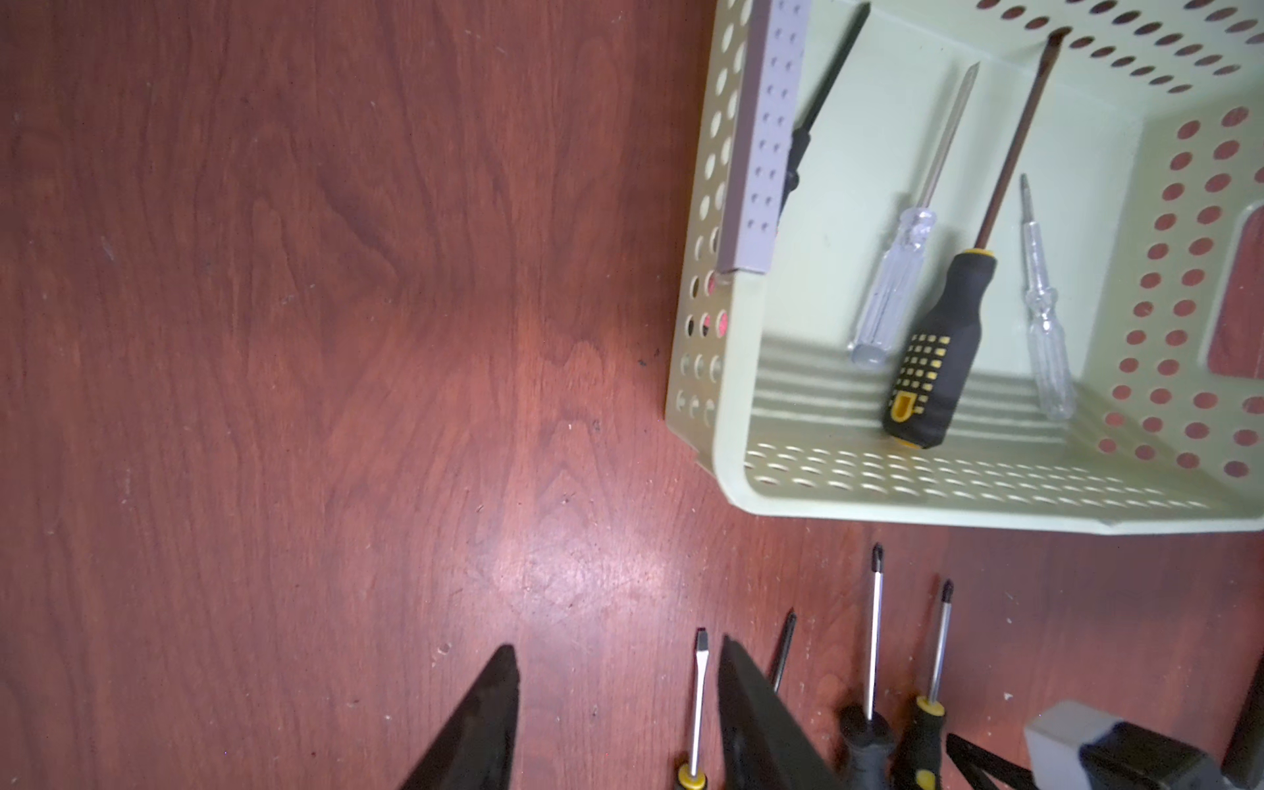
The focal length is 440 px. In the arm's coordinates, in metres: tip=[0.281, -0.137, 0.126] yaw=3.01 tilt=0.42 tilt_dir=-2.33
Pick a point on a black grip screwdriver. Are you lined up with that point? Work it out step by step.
Black grip screwdriver: pixel (937, 349)
Spot straight below the gripper: (561, 486)
Offset right in the picture ≈ 0.184 m
Offset up in the picture ≈ 0.058 m
Picture right, in the arm's axes = (cos(yaw), sin(yaw)) = (cos(3.01), sin(3.01)) = (-0.991, 0.131)
Picture up, in the arm's axes = (-sin(yaw), cos(yaw)) = (-0.131, -0.991)
Move = offset right × picture right + offset up × picture up = 0.184 × (-0.991, 0.131) + 0.058 × (-0.131, -0.991) = (-0.190, -0.033) m
Target = tip + move = (0.281, -0.137) + (-0.190, -0.033) = (0.091, -0.170) m
Length of the move = √((-0.190)² + (-0.033)²) = 0.193 m
Lined up (within 0.02 m)? 0.193 ≥ 0.02, so no
